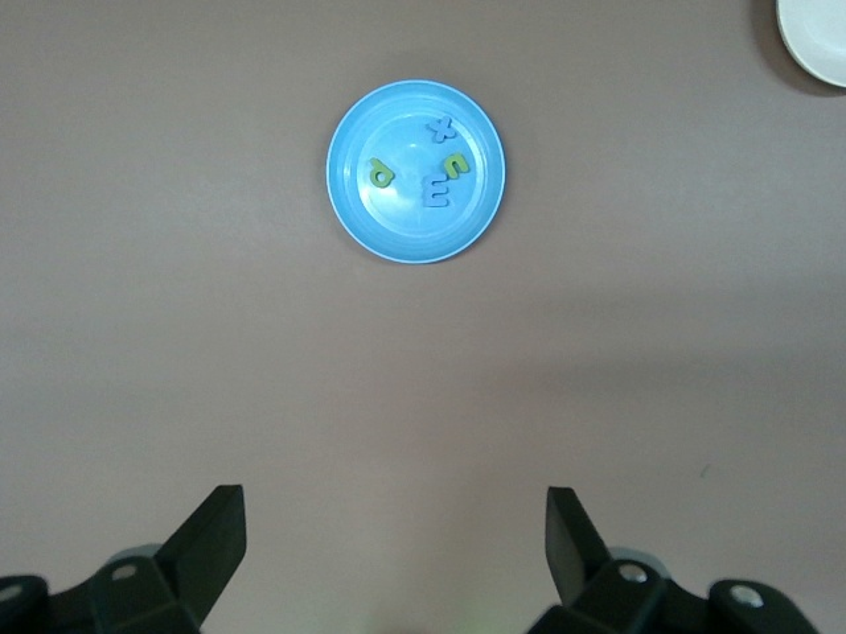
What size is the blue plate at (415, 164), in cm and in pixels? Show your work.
Real size ≈ 19.7 cm
Edges: (415, 81), (415, 262)
Size in pixels = 262 − 81 = 181 px
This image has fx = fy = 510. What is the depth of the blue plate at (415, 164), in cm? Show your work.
Distance from the camera = focal length × real size ÷ size in pixels = 510 × 19.7 ÷ 181 = 55.5 cm
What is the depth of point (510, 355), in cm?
62.2
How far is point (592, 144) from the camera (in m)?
0.583
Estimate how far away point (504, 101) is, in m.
0.578
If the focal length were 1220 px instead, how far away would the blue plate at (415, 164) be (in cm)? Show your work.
Distance from the camera = focal length × real size ÷ size in pixels = 1220 × 19.7 ÷ 181 = 132.8 cm
